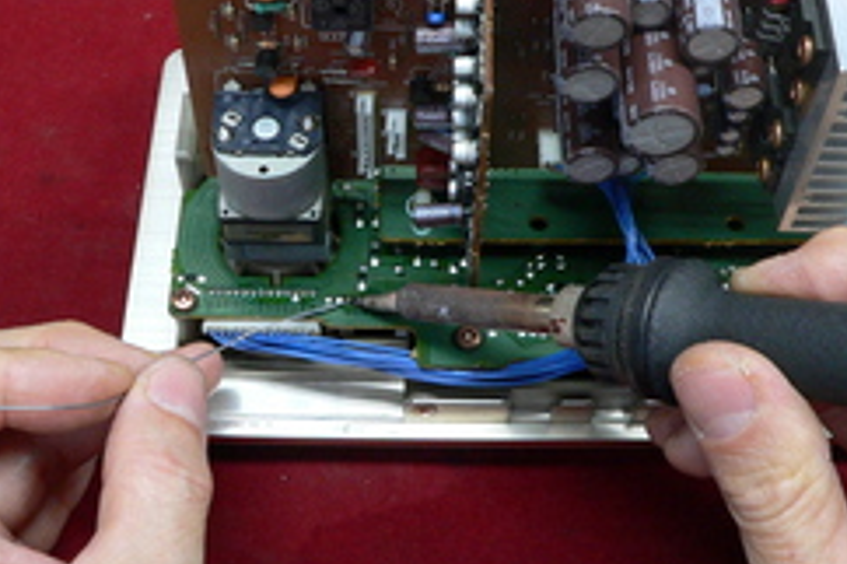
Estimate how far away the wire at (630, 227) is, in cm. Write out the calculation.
Edge pixels: (613, 179), (641, 265)
Real size ≈ 2.2 cm
Apparent size = sqrt((641 - 613)^2 + (265 - 179)^2) = 90 px
Focal length ≈ 1380 px
Distance from the camera = focal length * real size / apparent size = 1380 * 2.2 / 90 = 33.7 cm
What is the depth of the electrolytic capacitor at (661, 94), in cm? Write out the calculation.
Edge pixels: (661, 30), (661, 157)
Real size ≈ 2.8 cm
Apparent size = 157 - 30 = 127 px
Distance from the camera = focal length * real size / apparent size = 1380 * 2.8 / 127 = 30.4 cm
